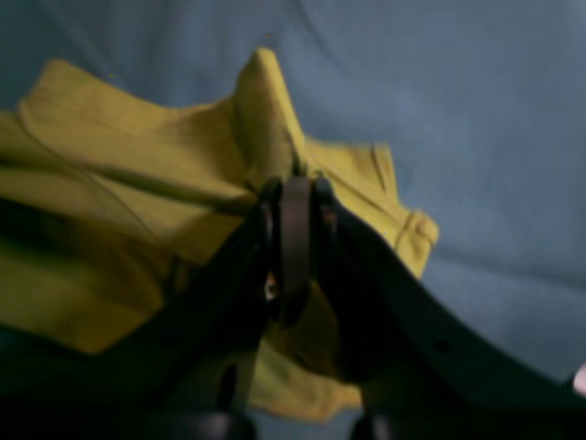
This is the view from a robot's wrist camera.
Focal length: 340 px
Prompt: At what distance from the camera does the surface at (x=291, y=15) appear?
[A] 22.1 centimetres [B] 134.1 centimetres [C] 73.5 centimetres [D] 40.3 centimetres
Response: A

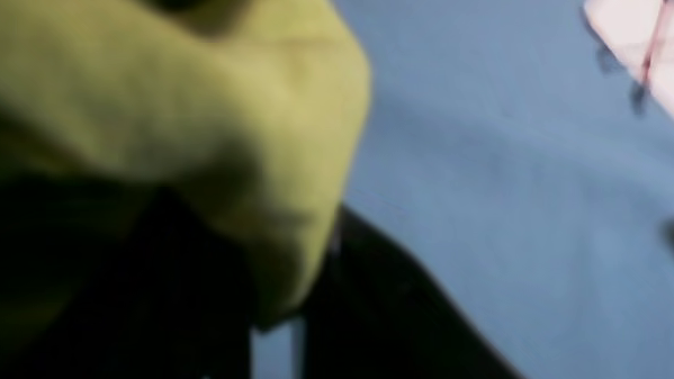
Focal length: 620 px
Prompt: At what distance from the camera does the surface at (x=350, y=244) appear?
[A] 12.7 centimetres [B] 6.4 centimetres [C] 9.0 centimetres
Response: C

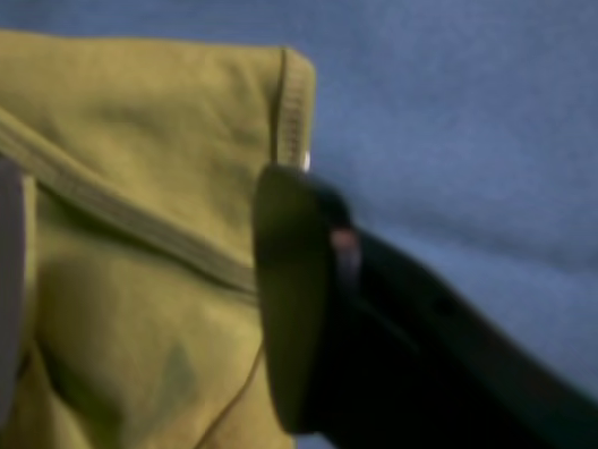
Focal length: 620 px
Prompt: At what distance from the camera does the ribbed neckline at pixel (x=54, y=171) appear?
[A] 13.2 centimetres [B] 7.3 centimetres
Response: A

